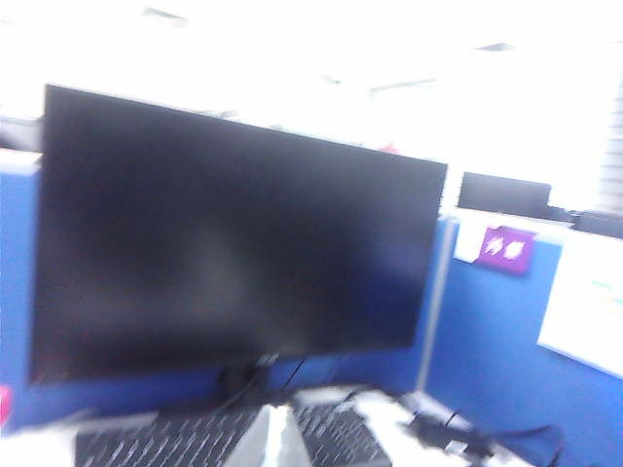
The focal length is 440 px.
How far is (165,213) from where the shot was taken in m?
0.546

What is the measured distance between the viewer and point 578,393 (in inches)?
30.54

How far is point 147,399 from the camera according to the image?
0.723 m

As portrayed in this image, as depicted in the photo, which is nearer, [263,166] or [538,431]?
[263,166]

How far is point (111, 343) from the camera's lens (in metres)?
0.553

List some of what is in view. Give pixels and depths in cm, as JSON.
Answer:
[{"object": "keyboard", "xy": [215, 442], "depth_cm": 63.0}]

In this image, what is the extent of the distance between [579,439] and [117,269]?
0.798m

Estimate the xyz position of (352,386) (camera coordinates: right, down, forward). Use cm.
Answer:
(7.0, 32.2, 93.8)

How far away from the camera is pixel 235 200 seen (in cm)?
58.8

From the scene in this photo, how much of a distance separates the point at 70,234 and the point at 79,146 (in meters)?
0.100

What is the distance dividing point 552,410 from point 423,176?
0.494m

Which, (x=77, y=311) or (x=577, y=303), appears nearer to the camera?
(x=77, y=311)

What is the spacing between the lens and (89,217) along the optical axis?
504 mm

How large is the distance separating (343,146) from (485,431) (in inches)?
27.14

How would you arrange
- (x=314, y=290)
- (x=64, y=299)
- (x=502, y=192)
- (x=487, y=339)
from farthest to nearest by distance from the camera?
(x=502, y=192), (x=487, y=339), (x=314, y=290), (x=64, y=299)

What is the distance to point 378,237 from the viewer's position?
0.730 metres

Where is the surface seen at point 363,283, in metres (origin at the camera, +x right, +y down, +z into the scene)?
(0.073, 0.082, 0.738)

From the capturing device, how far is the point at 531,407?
0.850 metres
